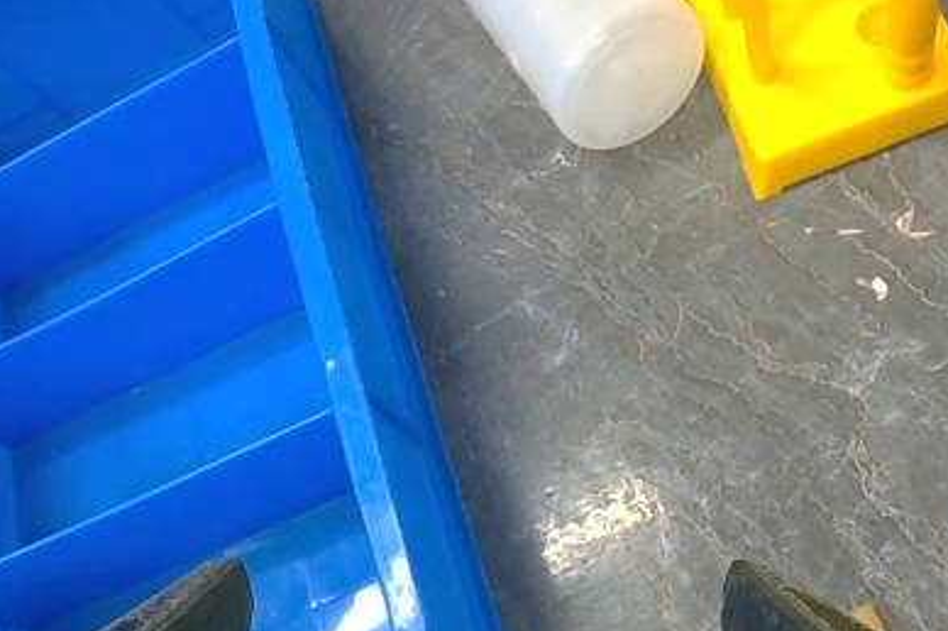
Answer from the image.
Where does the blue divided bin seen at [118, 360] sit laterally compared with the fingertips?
Left by 14.5 centimeters.
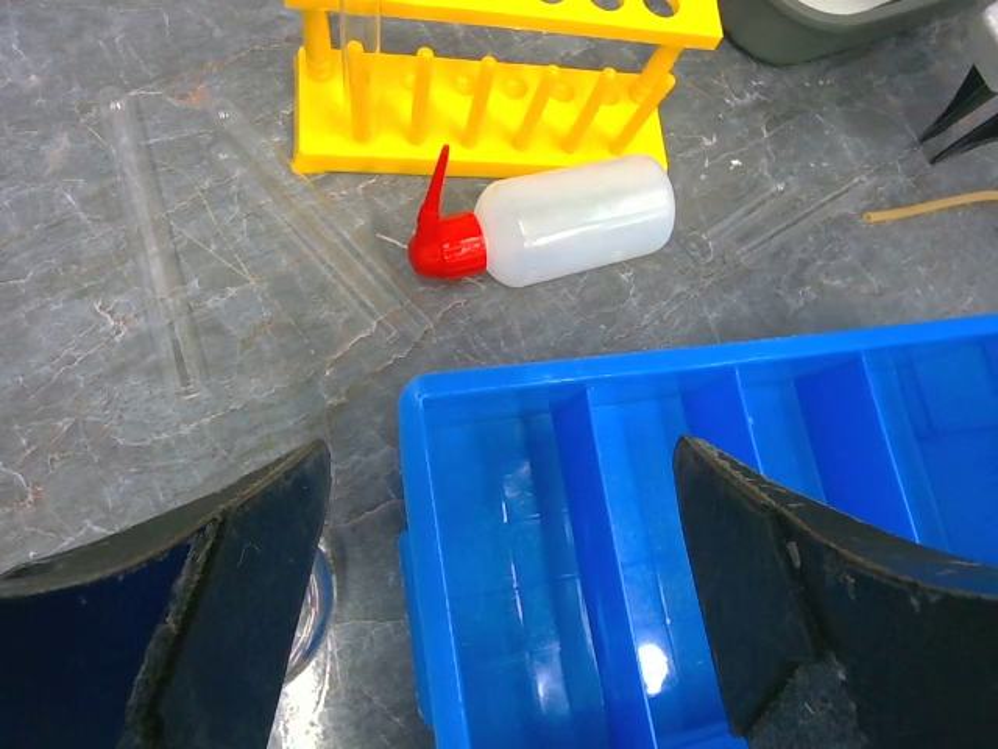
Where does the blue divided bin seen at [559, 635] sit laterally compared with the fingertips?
Right by 2.8 centimeters.
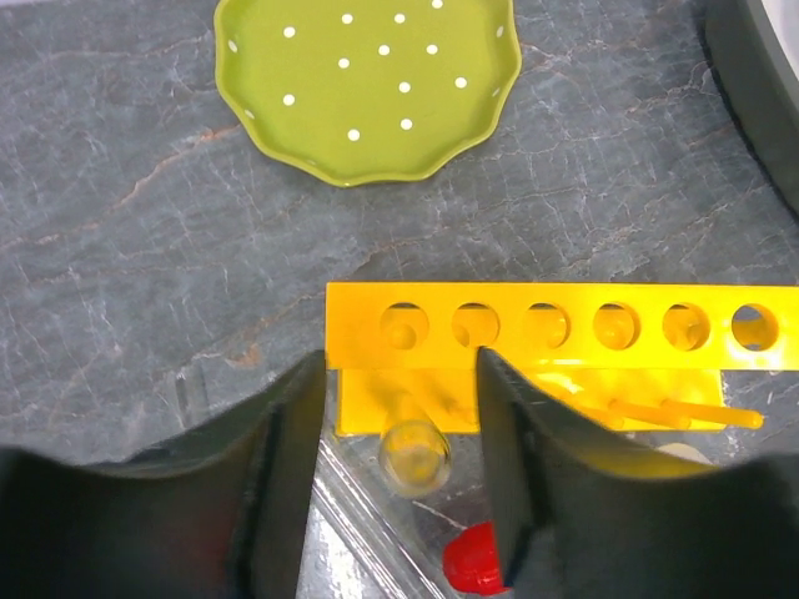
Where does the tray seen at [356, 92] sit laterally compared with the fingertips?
Left by 3.1 centimeters.
